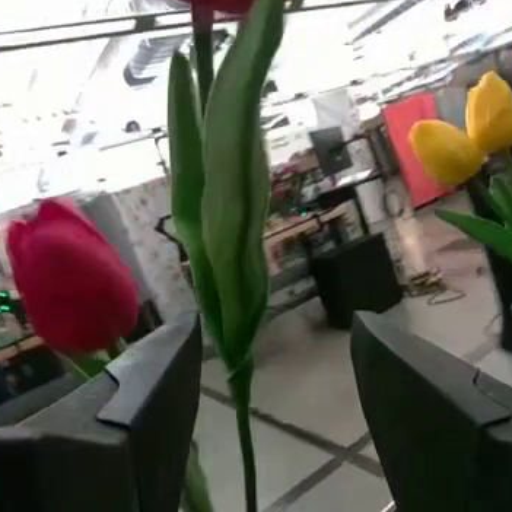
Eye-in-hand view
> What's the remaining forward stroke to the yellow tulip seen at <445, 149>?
7.8 in
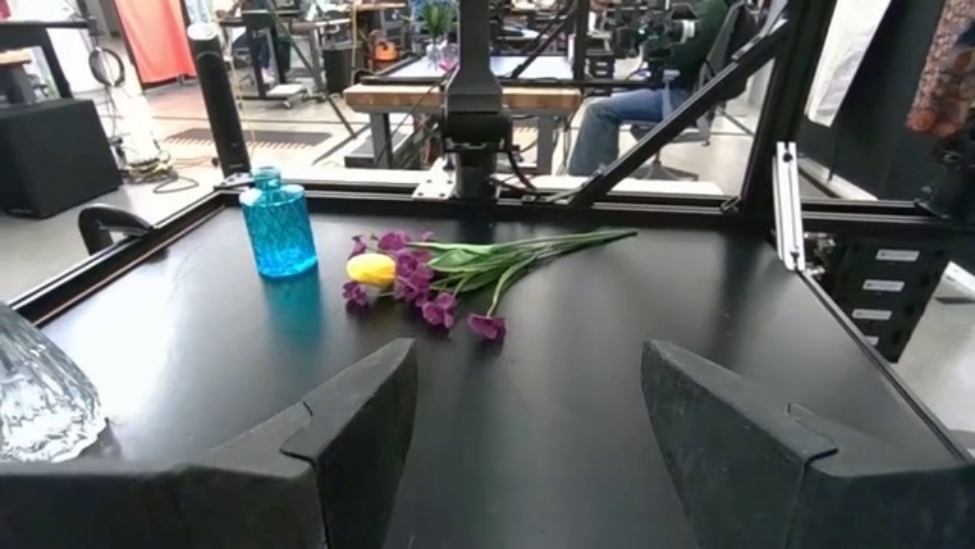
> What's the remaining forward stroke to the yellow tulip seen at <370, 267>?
14.0 in
